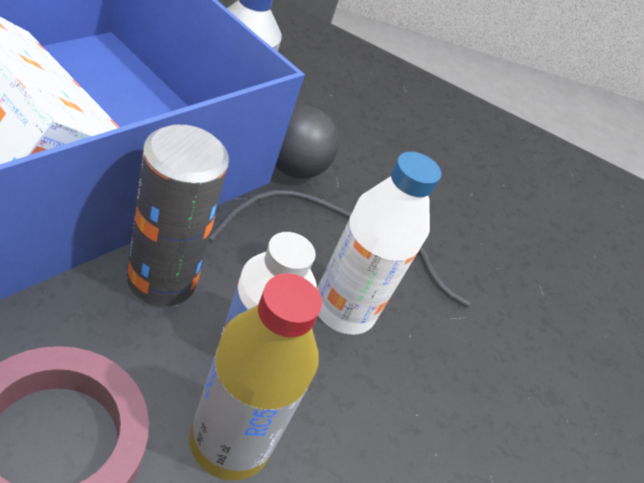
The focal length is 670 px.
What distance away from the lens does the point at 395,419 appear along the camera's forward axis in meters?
0.484

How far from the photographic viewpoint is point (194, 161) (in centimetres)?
40.4

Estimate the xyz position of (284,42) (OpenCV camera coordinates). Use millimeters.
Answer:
(-45, -237, 790)

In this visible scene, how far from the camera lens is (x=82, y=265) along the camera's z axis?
0.491 meters

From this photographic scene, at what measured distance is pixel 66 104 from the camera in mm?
467

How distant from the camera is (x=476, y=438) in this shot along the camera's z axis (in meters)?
0.494

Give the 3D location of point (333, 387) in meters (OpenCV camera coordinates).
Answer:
(0.008, 0.107, 0.486)

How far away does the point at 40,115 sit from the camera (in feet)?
1.378

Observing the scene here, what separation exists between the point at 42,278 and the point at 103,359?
3.68 inches

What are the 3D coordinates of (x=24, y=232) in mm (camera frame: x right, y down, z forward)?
(-192, -6, 423)

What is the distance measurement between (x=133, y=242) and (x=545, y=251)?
41.1cm

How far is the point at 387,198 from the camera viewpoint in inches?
17.42

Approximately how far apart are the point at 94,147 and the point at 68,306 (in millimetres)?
122

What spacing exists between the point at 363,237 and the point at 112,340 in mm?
188

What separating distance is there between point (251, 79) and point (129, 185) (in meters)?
0.163

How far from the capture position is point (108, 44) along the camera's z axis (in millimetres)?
681

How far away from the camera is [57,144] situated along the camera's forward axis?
434mm
